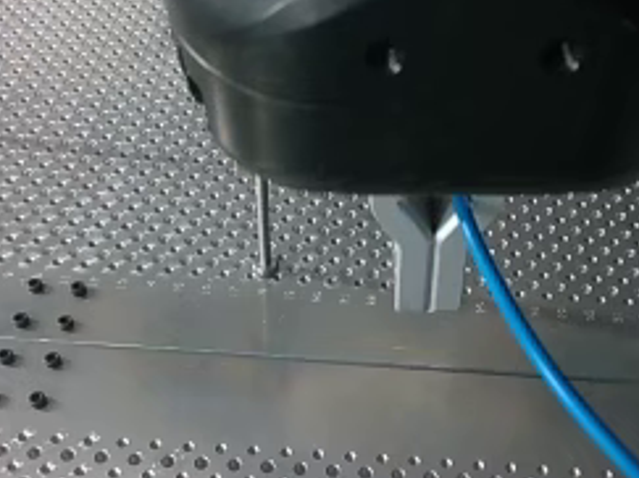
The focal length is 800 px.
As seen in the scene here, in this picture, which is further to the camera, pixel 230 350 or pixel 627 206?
pixel 627 206

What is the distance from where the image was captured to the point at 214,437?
0.505 metres

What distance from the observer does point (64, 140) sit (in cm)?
68.9

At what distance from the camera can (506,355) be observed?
1.798 ft

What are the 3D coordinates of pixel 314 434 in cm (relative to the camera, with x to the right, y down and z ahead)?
(-0.3, 12.4, 50.7)

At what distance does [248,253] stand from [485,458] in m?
0.232

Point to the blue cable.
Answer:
(556, 374)

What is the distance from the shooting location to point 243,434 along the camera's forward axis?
50.6 centimetres

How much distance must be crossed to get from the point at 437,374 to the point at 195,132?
309 mm

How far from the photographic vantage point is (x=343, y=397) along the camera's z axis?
525 millimetres

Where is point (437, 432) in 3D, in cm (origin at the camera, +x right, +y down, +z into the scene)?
(7.6, 12.4, 50.8)

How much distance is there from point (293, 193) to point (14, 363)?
0.800ft

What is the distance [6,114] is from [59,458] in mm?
344

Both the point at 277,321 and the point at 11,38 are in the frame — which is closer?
the point at 277,321

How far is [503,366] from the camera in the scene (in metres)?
0.542

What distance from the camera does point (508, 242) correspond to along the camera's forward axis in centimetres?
62.1

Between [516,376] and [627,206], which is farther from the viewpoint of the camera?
[627,206]

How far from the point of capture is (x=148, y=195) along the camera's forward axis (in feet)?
2.120
